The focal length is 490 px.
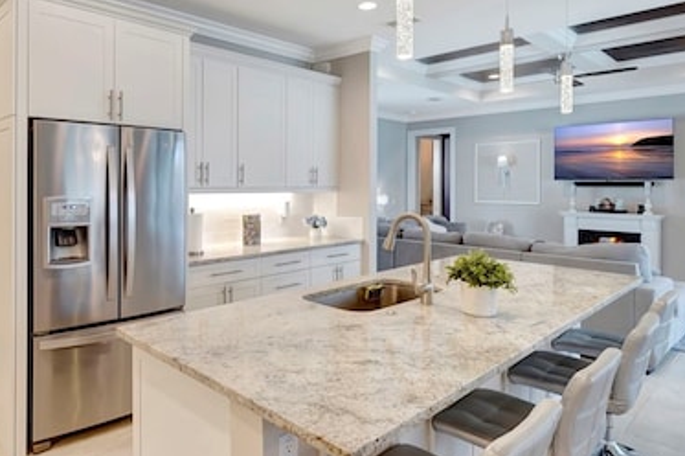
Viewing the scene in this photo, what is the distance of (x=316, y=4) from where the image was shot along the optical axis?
359 centimetres

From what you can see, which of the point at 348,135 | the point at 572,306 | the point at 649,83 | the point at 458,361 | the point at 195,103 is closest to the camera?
the point at 458,361

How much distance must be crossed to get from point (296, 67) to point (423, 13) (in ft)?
4.34

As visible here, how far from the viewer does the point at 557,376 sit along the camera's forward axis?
98.6 inches

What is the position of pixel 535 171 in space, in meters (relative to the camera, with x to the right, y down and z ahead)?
(3.00, -0.95, 8.46)

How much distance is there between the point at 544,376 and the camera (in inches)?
99.1

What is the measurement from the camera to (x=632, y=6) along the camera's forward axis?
392 cm

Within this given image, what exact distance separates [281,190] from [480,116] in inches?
219

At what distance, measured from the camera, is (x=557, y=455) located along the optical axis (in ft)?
6.02

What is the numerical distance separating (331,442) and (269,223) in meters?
3.79

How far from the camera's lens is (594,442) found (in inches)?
79.1

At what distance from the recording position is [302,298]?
2315mm

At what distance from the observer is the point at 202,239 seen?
3978mm

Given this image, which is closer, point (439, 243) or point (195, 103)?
point (195, 103)

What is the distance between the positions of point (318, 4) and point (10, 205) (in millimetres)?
2528

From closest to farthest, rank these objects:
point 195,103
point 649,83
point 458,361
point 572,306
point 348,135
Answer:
point 458,361
point 572,306
point 195,103
point 348,135
point 649,83

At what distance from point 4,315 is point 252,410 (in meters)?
2.04

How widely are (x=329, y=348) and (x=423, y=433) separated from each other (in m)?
0.77

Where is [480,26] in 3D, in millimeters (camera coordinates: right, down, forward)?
(1148, -1751, 4341)

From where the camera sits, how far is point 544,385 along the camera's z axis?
246cm

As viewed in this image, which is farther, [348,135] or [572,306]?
[348,135]

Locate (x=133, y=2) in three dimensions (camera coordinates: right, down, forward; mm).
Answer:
(-1508, -1615, 3219)
